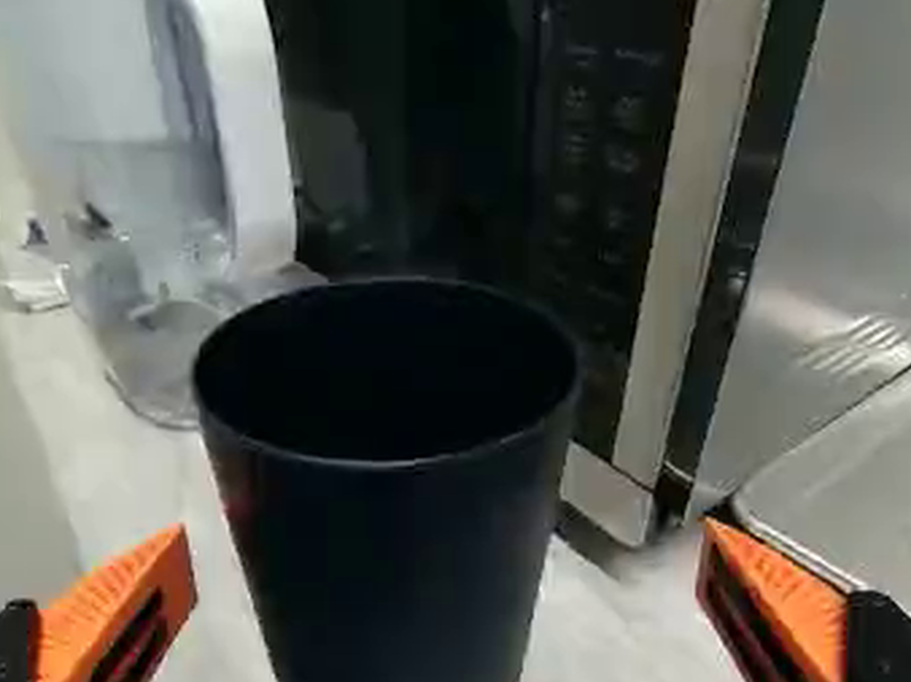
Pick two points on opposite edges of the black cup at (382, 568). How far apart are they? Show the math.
Real size ≈ 7.0 cm
Edge pixels: (255, 600), (551, 526)
Size in pixels = √((551 − 255)² + (600 − 526)²) = 305 px
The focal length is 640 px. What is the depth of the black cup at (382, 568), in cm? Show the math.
Distance from the camera = focal length × real size ÷ size in pixels = 640 × 7.0 ÷ 305 = 14.7 cm
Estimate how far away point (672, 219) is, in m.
0.211
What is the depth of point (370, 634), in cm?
14.0
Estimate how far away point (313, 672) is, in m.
0.156
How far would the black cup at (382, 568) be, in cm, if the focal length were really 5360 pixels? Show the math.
Distance from the camera = focal length × real size ÷ size in pixels = 5360 × 7.0 ÷ 305 = 123.0 cm
